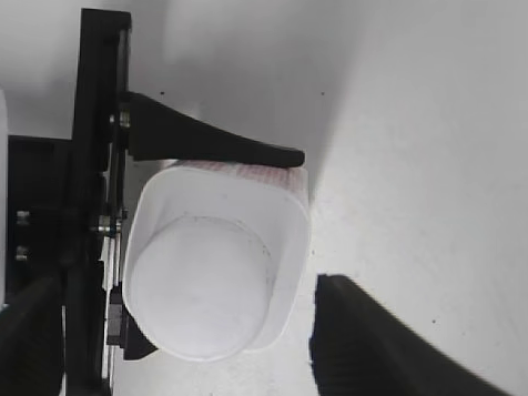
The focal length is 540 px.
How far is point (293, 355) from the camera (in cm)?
28.4
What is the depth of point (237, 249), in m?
0.147
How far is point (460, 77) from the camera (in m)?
0.239
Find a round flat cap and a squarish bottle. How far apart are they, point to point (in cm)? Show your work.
Round flat cap: at (203, 274), depth ≈ 14.6 cm
Squarish bottle: at (275, 207), depth ≈ 16.7 cm
Gap across the image ≈ 2.9 cm
Depth gap = 16.7 - 14.6 = 2.1 cm
Distance = sqrt(gap across the image^2 + depth gap^2) = sqrt(2.9^2 + 2.1^2) = 3.6 cm
